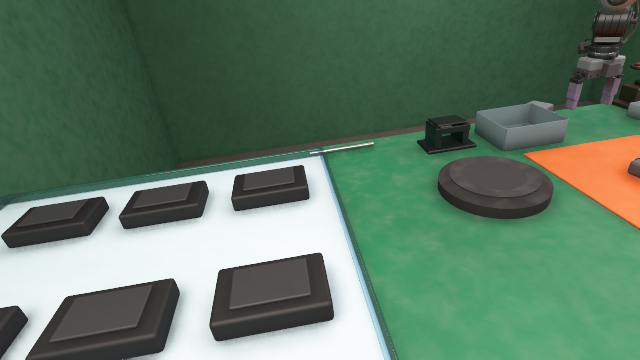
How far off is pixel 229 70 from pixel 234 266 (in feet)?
7.975

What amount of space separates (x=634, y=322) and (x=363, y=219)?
0.497 metres

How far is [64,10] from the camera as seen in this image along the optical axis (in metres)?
1.786

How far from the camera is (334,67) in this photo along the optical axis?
2.919 m

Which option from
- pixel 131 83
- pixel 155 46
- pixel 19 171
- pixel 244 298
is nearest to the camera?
pixel 244 298

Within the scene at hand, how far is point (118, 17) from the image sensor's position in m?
2.404

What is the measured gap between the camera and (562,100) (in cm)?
336.4

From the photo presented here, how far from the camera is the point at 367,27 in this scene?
280.0cm

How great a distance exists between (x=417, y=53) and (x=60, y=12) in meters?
2.487

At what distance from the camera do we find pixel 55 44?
166.9 centimetres

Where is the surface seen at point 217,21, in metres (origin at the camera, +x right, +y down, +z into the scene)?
(-0.787, -1.217, 2.635)

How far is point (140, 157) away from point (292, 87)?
132.3 centimetres

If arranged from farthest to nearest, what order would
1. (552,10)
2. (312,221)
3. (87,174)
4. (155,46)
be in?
1. (552,10)
2. (155,46)
3. (87,174)
4. (312,221)

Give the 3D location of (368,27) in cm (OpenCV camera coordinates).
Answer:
(39.6, -124.5, 280.1)

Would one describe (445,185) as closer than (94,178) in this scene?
Yes

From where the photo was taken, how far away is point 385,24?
280.8cm

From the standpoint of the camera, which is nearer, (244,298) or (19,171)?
(244,298)

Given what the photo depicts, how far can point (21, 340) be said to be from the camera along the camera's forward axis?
607 millimetres

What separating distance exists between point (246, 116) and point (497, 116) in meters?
2.261

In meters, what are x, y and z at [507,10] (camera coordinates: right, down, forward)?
(1.575, -1.424, 2.884)

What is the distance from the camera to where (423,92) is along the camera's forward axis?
3132mm

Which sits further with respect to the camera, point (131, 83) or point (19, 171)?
point (131, 83)

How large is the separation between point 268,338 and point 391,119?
2.886 meters
